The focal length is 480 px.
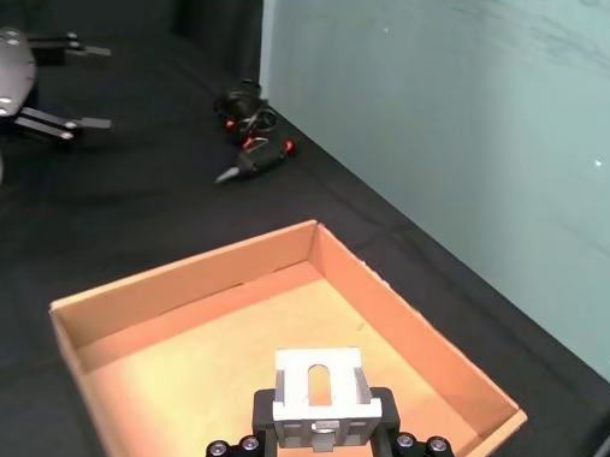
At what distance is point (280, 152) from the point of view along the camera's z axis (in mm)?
513

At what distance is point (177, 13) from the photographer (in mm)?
877

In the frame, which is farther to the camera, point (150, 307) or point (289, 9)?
point (289, 9)

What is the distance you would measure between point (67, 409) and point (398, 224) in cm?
33.0

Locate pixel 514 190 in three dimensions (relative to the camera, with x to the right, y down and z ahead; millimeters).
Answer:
(299, -54, 687)

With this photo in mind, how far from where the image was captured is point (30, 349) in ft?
0.934

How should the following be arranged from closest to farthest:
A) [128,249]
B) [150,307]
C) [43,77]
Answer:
[150,307], [128,249], [43,77]

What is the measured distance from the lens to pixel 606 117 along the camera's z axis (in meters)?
0.569

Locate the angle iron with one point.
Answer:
[319, 395]

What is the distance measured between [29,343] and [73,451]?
8.2cm

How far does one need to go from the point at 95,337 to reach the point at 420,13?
2.239 feet

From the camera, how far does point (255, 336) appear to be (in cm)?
33.0

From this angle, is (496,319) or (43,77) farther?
(43,77)

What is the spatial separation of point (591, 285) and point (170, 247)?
1.787 feet

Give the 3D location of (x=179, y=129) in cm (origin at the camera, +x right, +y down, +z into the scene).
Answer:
(-14.4, -11.4, 54.1)

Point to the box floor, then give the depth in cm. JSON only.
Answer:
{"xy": [206, 366], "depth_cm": 30.1}

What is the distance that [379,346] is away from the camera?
345 millimetres

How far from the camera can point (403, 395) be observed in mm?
317

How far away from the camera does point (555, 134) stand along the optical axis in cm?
62.2
